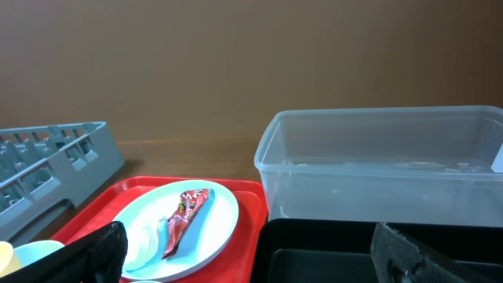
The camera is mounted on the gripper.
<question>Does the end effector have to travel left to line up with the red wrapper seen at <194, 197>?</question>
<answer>yes</answer>
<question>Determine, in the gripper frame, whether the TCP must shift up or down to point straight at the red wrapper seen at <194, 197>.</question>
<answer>down</answer>
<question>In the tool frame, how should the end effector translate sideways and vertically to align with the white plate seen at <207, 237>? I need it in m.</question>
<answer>left by 0.057 m, down by 0.186 m</answer>
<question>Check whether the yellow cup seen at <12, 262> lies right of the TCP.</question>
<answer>no</answer>
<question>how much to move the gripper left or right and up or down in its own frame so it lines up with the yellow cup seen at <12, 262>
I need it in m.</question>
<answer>left by 0.221 m, down by 0.130 m</answer>
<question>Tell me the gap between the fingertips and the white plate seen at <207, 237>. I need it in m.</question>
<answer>0.267 m</answer>
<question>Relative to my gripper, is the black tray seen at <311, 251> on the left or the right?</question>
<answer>right</answer>
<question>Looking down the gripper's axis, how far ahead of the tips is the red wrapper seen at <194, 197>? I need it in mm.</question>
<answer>257 mm</answer>
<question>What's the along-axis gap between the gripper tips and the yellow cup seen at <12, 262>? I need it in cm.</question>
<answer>9.5 cm</answer>
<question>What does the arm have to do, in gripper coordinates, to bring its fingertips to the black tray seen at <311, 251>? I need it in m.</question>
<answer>right by 0.073 m, down by 0.172 m, forward by 0.148 m</answer>
